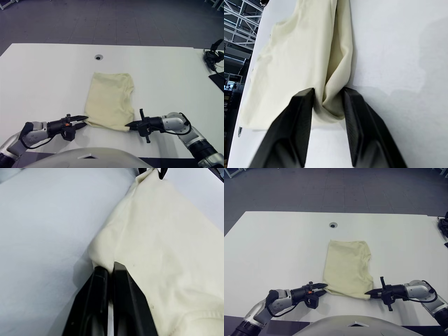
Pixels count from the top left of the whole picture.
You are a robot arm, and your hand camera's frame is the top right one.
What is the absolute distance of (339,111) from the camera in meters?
0.090

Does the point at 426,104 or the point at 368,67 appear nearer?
the point at 426,104

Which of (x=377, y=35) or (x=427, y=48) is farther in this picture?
(x=377, y=35)

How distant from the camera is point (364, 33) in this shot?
0.331 feet

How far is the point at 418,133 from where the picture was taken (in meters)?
0.064

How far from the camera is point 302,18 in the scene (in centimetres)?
20.1

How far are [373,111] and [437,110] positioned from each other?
36 mm

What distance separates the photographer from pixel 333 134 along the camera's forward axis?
9.7cm

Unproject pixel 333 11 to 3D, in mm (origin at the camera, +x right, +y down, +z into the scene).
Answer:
(-2, -82, 112)

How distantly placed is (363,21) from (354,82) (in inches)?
2.42

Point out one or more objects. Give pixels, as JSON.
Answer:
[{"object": "T-shirt", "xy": [297, 60]}]

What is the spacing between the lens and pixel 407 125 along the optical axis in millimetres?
67

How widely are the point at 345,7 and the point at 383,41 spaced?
6.4 cm

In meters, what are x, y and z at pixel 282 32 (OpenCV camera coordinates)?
(-0.120, -0.127, 0.241)

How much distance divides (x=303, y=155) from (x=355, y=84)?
0.216 feet

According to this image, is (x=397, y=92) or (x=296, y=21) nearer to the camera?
(x=397, y=92)

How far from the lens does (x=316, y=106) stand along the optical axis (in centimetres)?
8.7

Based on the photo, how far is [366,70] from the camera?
91 millimetres
